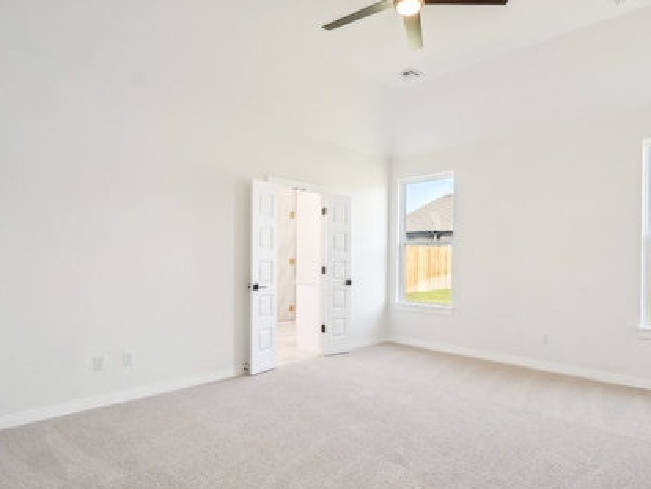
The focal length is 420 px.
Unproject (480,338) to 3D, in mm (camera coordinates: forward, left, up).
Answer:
(5325, -2019, -1229)

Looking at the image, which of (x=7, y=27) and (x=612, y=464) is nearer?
(x=612, y=464)

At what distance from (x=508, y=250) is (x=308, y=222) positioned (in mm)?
2897

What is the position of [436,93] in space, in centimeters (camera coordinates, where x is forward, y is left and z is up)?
(515, -137, 183)

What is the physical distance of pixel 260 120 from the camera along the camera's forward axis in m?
4.88

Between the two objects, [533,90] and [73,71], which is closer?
[73,71]

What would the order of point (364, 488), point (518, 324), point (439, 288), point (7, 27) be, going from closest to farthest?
point (364, 488) → point (7, 27) → point (518, 324) → point (439, 288)

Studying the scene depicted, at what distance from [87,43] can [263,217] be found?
215 cm

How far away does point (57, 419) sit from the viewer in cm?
341

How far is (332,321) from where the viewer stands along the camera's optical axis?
563cm

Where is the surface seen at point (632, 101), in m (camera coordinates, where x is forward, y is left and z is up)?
(4.13, -3.10, 1.43)

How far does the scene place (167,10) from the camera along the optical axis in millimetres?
3489

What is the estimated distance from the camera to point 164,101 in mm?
4173

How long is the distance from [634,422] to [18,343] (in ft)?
15.9

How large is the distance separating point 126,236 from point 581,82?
4640 millimetres

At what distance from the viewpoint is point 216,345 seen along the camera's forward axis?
4475 mm

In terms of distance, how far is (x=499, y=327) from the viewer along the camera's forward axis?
5.15 meters

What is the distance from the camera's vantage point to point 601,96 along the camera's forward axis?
4.22 metres

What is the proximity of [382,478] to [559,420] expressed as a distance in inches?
68.8

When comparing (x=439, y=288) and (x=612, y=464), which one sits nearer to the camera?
(x=612, y=464)

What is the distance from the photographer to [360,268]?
608 centimetres

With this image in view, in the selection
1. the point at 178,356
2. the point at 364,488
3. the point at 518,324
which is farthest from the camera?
the point at 518,324

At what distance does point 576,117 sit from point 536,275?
5.96ft
